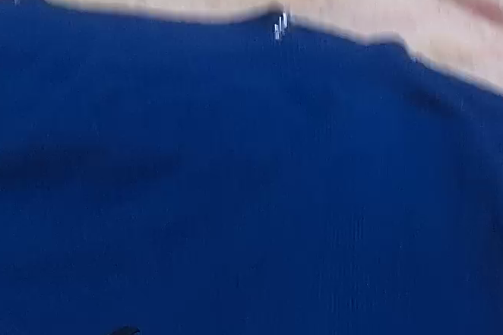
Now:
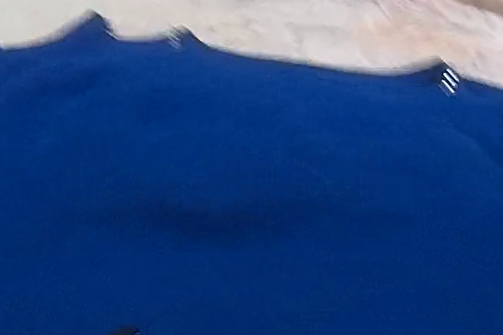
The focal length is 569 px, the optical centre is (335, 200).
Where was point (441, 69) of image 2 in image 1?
[276, 14]
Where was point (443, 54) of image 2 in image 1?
[286, 0]
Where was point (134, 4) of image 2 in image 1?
out of view
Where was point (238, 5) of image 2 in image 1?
out of view
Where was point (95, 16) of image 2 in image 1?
out of view
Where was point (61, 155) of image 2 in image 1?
out of view
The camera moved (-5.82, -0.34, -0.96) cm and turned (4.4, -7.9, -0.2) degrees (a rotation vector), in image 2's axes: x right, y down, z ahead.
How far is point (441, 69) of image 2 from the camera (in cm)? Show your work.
Same point in image 1: (276, 14)
Lens distortion: too large to triangulate
Depth by eye ≈ 36.0 cm
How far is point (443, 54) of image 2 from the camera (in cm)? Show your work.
Same point in image 1: (286, 0)
Lens distortion: too large to triangulate
Depth by eye ≈ 40.9 cm
